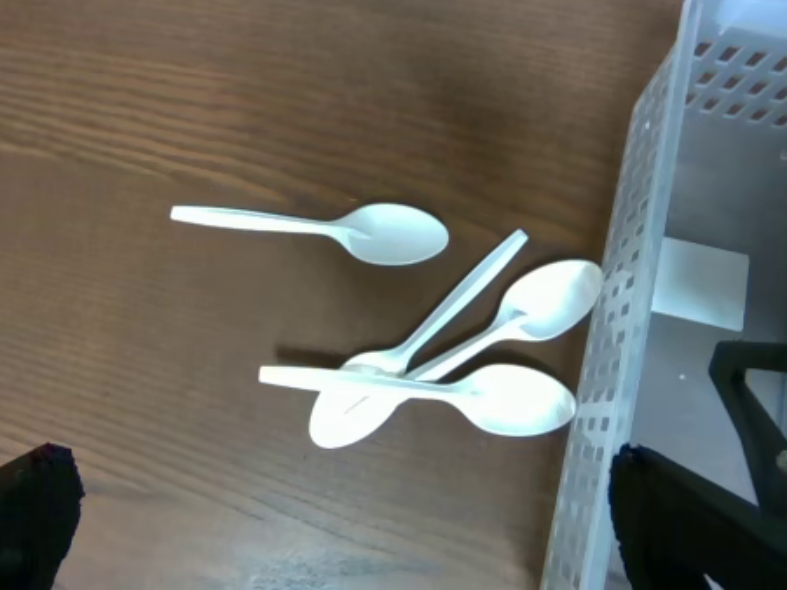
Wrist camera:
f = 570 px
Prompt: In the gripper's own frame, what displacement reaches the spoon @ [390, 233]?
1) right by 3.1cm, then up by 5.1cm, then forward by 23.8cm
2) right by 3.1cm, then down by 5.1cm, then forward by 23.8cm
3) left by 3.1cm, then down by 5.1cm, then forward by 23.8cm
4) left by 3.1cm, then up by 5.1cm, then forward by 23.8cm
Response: 2) right by 3.1cm, then down by 5.1cm, then forward by 23.8cm

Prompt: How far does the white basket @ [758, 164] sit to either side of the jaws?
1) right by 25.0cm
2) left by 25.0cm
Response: 1) right by 25.0cm

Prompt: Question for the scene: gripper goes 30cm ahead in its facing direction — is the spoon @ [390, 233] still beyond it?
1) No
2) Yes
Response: 1) No

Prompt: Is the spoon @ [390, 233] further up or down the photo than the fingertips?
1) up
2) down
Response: 1) up

